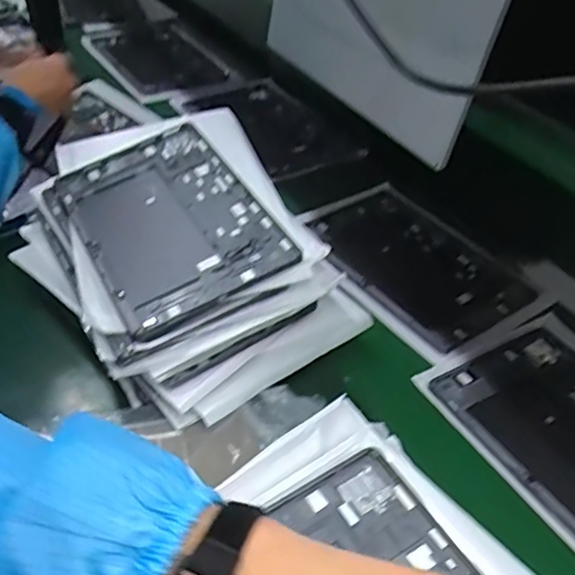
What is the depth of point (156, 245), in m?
0.566
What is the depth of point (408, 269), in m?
0.699
